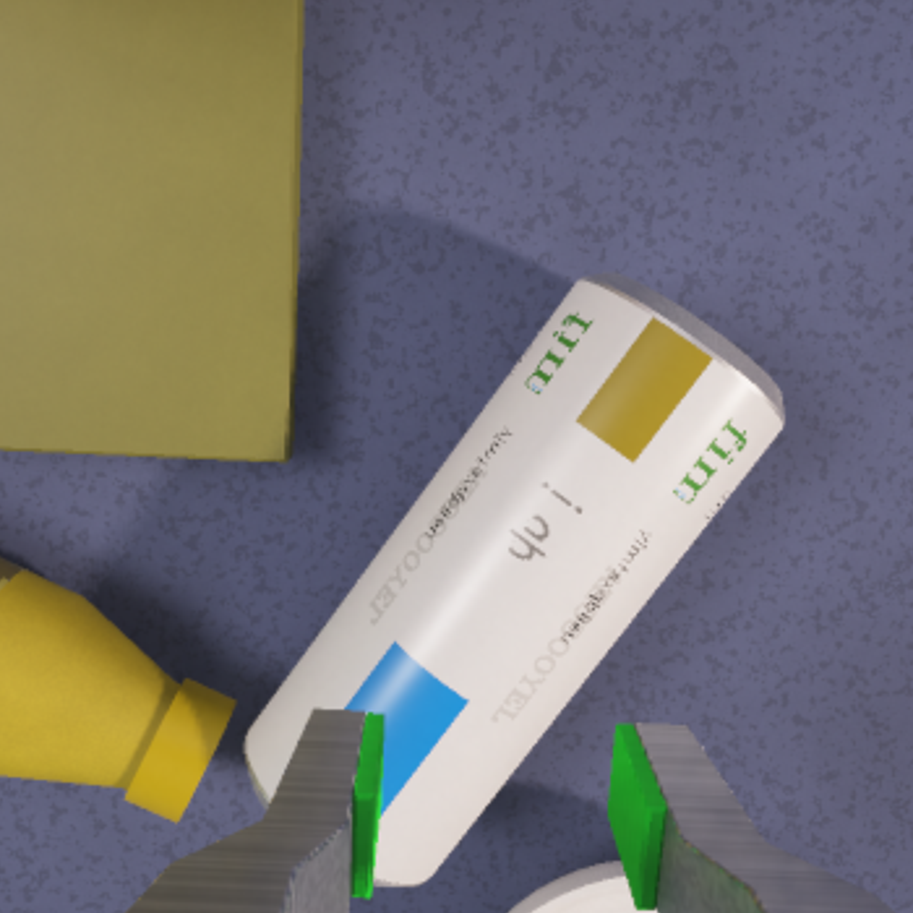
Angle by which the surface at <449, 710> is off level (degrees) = 0
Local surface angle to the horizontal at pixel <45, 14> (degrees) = 0
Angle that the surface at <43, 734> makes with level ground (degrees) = 18
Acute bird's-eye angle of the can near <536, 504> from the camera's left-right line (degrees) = 54
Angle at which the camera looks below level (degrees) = 81
